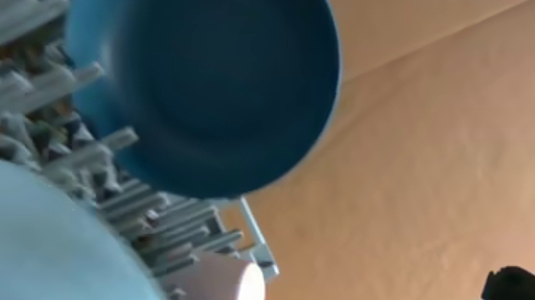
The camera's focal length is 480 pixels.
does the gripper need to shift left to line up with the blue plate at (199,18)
yes
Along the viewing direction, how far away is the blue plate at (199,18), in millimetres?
Estimated at 370 mm.
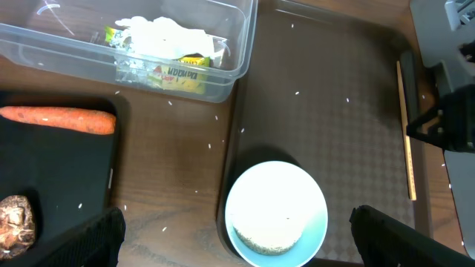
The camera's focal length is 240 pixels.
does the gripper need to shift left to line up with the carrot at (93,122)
yes
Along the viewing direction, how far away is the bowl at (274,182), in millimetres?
Estimated at 302 mm.
